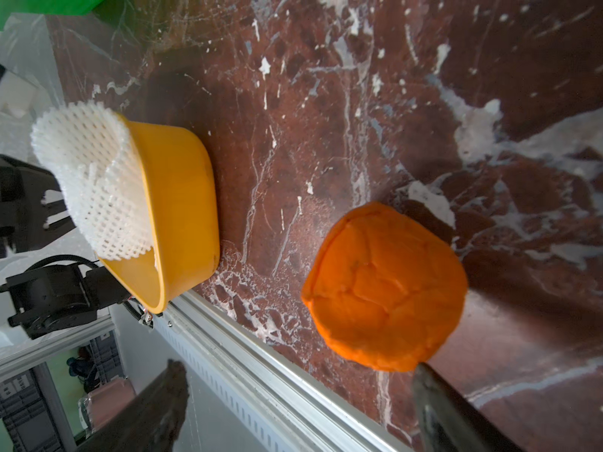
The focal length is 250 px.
camera depth of the point at (374,307) (centimeters): 10
sensor-to-point at (413,192) distance (centimeters): 13
depth at the point at (369,261) (centimeters): 10
Euclidean distance the point at (493,138) to the point at (374,307) (centimeters): 8
range the point at (464,196) to the point at (553,100) (centimeters): 4
the point at (172,283) camera depth (centimeters): 21
camera-to-point at (493,138) distance (centimeters): 11
